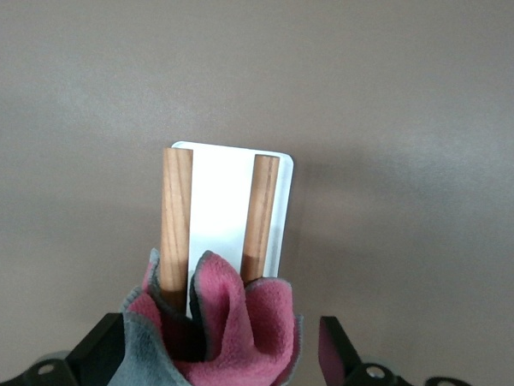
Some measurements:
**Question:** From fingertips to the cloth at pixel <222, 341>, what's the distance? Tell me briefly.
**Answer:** Around 0.4 inches, I'd say.

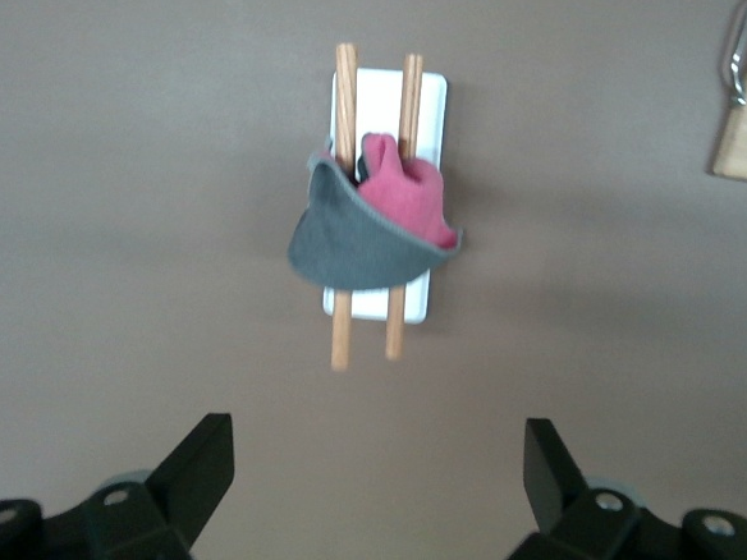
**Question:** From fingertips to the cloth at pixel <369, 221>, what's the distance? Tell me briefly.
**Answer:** Around 7.5 inches, I'd say.

